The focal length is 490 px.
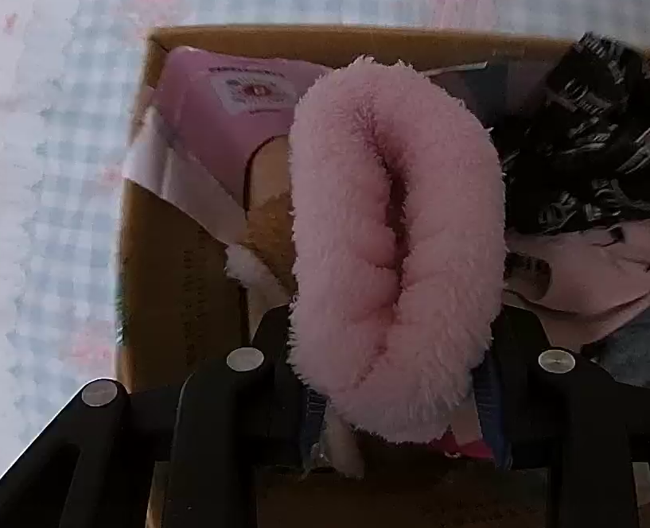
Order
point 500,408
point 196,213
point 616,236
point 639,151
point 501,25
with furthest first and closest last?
1. point 501,25
2. point 196,213
3. point 616,236
4. point 639,151
5. point 500,408

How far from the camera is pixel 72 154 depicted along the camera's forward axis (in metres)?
0.245

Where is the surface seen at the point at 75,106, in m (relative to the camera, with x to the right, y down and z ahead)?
(-0.146, -0.081, 0.246)

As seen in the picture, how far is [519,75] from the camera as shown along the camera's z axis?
0.428ft

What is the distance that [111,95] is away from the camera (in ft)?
0.800

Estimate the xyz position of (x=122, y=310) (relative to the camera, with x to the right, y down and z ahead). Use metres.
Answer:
(-0.062, 0.016, 0.140)

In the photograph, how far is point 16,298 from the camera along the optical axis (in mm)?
248

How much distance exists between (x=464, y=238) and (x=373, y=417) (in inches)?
1.39

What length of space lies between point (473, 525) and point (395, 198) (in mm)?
139

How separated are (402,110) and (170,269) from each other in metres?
0.104

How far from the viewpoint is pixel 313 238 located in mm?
86

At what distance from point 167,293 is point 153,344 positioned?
19 mm

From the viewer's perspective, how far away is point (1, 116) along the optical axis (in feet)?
0.823

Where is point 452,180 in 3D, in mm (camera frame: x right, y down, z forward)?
(23, -15, 84)

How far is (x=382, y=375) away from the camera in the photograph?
82mm

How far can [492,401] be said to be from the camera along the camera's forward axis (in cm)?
7.9

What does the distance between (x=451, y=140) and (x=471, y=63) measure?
0.062 metres

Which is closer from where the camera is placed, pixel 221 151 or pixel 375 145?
pixel 375 145

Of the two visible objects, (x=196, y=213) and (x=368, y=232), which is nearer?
(x=368, y=232)

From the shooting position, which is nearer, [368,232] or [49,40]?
[368,232]

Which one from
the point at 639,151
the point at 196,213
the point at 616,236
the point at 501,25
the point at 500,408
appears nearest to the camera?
the point at 500,408

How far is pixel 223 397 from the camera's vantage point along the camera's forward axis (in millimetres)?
76
